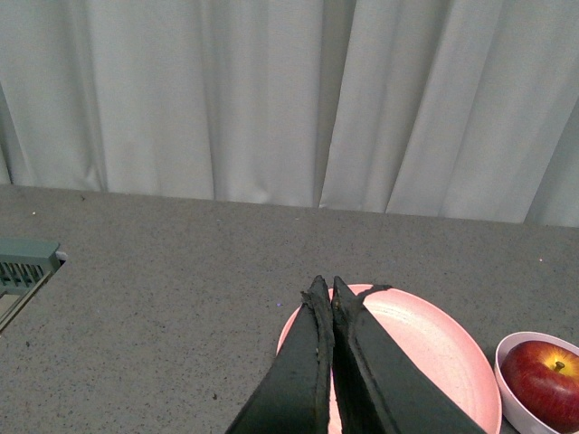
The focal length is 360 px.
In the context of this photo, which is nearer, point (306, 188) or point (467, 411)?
point (467, 411)

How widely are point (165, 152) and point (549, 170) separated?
0.69 meters

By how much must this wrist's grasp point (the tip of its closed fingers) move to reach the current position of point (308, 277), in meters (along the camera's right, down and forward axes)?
(0.019, 0.061, 0.422)

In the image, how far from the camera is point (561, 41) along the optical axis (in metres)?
0.52

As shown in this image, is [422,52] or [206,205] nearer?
[422,52]

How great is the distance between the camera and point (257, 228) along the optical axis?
620mm

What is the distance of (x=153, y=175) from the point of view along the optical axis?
67.4cm

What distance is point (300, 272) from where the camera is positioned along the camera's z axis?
53.2 centimetres

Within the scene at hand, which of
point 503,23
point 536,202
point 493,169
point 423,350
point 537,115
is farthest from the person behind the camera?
point 536,202

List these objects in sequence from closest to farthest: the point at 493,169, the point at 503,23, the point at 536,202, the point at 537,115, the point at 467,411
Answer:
the point at 467,411 < the point at 503,23 < the point at 537,115 < the point at 493,169 < the point at 536,202

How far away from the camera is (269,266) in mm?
540

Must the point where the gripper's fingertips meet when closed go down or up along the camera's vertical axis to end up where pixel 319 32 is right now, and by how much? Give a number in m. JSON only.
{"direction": "up", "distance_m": 0.297}

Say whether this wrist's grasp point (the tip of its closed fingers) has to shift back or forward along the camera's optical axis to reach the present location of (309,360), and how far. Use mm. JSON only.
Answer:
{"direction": "back", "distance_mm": 34}

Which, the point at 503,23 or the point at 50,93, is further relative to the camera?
the point at 50,93

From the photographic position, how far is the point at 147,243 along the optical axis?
0.57 meters

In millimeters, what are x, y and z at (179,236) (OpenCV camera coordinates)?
(-178, 23, 589)

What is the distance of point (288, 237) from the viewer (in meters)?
0.60

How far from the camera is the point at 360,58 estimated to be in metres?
0.53

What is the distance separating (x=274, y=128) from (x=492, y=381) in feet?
1.51

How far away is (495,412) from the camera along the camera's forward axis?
1.132ft

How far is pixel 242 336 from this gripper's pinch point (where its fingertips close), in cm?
35.5

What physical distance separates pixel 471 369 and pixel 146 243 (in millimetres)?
478

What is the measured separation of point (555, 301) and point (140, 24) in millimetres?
732

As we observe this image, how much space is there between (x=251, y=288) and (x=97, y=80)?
423 mm

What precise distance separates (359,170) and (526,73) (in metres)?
0.29

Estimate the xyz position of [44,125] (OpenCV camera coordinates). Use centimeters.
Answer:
(-42.8, -17.0, 62.7)

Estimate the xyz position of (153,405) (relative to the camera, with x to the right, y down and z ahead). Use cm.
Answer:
(-13.5, 18.2, 35.6)
